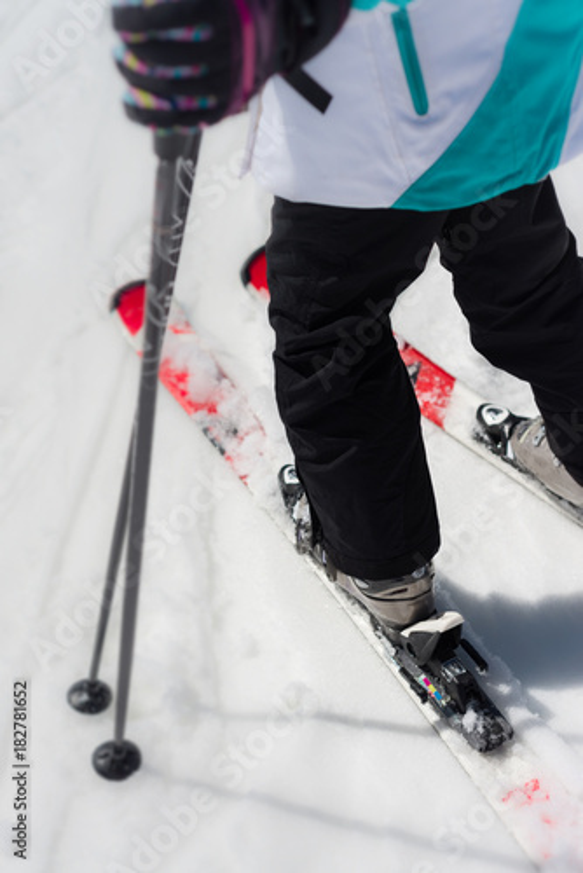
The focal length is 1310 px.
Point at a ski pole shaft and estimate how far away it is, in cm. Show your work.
Position in the image: (142, 433)
Edges: (110, 774), (178, 140)
Size in pixels = sqrt((178 - 110)**2 + (774 - 140)**2) = 638 px
Real size ~ 80.0 cm
Depth = focal length * real size / size in pixels = 1310 * 80.0 / 638 = 164.3 cm
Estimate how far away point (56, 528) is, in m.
2.472
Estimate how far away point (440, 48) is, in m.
1.536
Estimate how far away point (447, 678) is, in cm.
209.0
